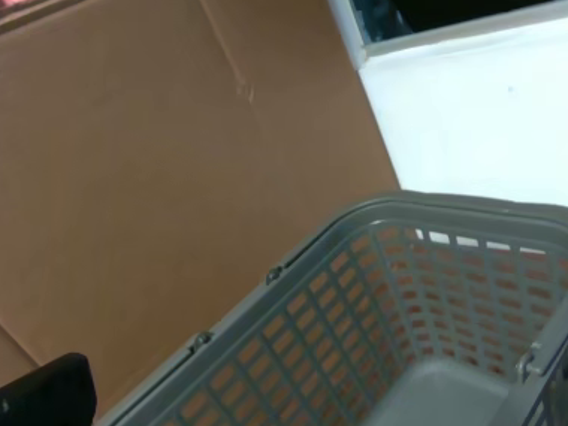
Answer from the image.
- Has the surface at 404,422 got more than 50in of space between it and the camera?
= No
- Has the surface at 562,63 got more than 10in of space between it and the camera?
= Yes
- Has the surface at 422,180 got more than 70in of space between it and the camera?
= No
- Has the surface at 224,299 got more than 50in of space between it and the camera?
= No
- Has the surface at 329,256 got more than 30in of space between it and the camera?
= No
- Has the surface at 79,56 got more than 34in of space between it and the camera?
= No
